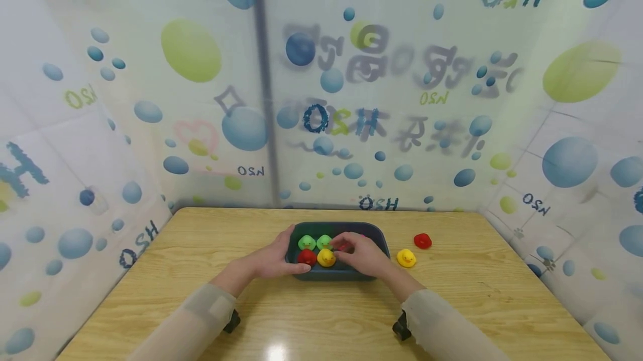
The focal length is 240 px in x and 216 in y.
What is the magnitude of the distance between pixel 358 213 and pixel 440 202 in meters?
0.266

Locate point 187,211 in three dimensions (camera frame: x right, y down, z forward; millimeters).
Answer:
(-437, 109, 749)

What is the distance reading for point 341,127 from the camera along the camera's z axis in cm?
64.7

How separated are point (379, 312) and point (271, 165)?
486mm

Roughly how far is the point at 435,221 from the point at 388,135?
0.342 meters

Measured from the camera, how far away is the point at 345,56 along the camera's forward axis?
0.557 m

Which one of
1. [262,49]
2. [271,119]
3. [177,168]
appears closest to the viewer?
[262,49]

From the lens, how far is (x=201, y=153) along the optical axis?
2.194 ft

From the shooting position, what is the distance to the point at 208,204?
2.615ft

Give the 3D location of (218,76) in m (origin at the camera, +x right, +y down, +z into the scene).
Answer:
(-0.248, -0.265, 0.546)

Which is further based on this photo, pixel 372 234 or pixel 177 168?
pixel 177 168

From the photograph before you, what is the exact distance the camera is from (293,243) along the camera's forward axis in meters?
0.631

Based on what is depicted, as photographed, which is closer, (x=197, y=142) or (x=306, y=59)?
(x=306, y=59)

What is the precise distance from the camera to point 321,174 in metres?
0.735

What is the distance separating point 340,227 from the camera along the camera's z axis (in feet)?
2.169

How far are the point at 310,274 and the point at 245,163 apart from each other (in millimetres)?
378

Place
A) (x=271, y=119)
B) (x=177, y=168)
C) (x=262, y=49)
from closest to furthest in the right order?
(x=262, y=49) < (x=271, y=119) < (x=177, y=168)

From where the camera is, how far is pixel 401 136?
2.166ft

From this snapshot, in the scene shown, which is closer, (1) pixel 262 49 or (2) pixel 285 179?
(1) pixel 262 49

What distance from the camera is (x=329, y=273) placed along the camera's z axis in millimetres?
572

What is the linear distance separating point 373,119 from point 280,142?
0.851 feet

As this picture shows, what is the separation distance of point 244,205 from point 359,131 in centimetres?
46.2

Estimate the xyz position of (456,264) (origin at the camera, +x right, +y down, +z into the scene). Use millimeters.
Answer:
(331, 240, 607)
